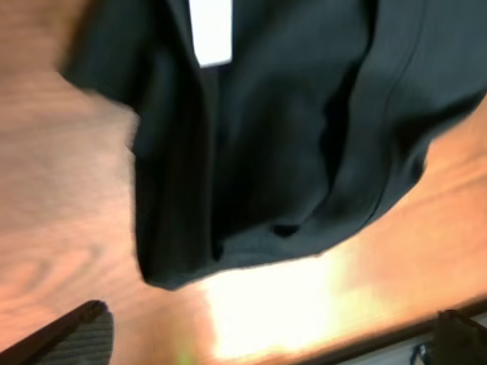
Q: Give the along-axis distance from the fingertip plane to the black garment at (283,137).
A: 9.3 centimeters more.
